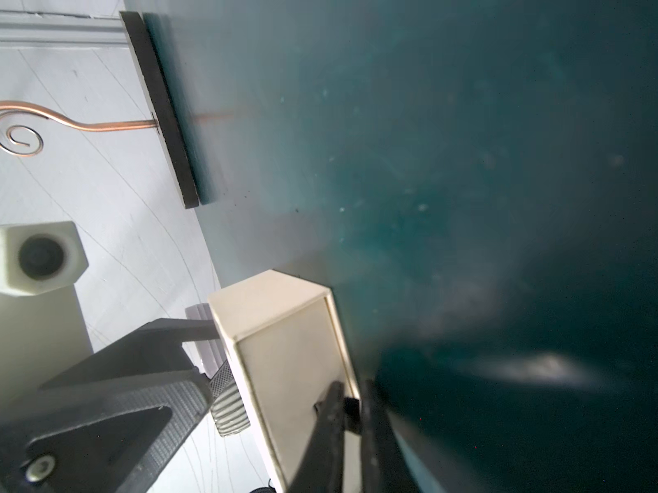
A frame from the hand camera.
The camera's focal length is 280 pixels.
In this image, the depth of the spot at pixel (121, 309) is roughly 606 millimeters.
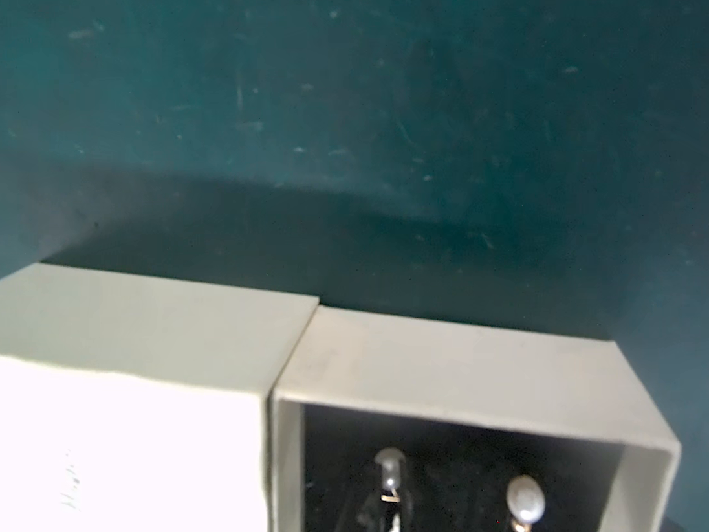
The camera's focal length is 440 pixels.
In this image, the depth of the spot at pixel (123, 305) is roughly 106 millimeters.
